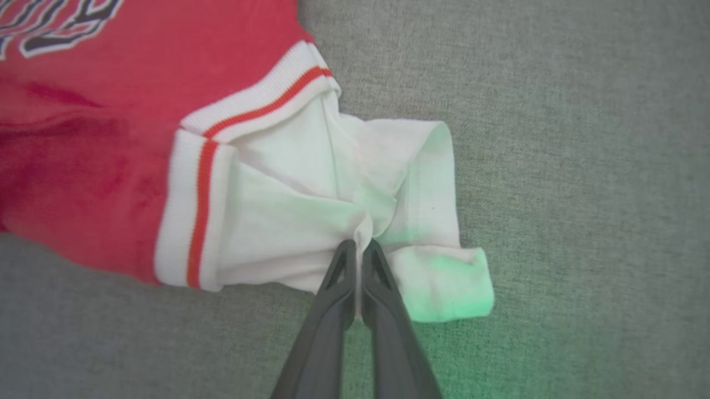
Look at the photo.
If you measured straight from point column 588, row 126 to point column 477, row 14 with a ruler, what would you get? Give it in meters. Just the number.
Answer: 0.068
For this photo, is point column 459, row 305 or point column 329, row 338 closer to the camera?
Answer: point column 329, row 338
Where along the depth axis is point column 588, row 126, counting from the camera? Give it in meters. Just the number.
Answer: 0.108
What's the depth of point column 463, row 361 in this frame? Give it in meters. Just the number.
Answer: 0.096
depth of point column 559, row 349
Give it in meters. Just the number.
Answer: 0.094
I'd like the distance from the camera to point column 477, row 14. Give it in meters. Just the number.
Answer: 0.121
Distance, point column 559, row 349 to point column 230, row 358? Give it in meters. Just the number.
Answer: 0.117
